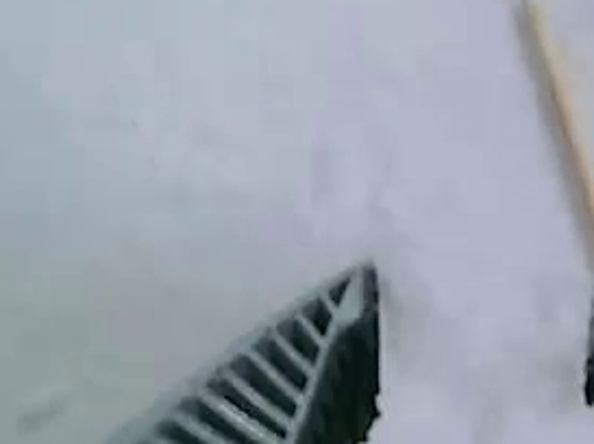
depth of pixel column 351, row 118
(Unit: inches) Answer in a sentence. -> From the viewpoint of this photo, pixel column 351, row 118 is 10.0 inches away.
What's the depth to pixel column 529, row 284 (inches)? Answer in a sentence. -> Pixel column 529, row 284 lies at roughly 9.0 inches from the camera.
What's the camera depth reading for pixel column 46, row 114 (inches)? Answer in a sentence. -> The depth at pixel column 46, row 114 is 11.4 inches.
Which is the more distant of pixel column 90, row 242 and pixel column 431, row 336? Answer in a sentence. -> Between pixel column 90, row 242 and pixel column 431, row 336, the object deeper in the scene is pixel column 90, row 242.
